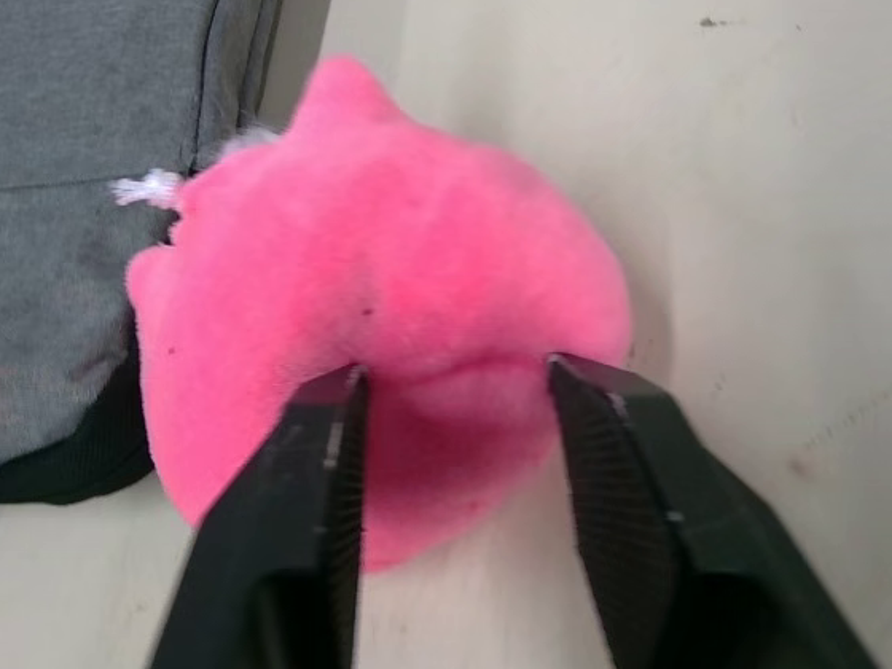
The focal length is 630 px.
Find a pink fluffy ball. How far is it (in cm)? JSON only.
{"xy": [383, 330], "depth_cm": 9.5}
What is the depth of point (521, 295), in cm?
9.6
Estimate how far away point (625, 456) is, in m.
0.070
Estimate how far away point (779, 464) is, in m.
0.104
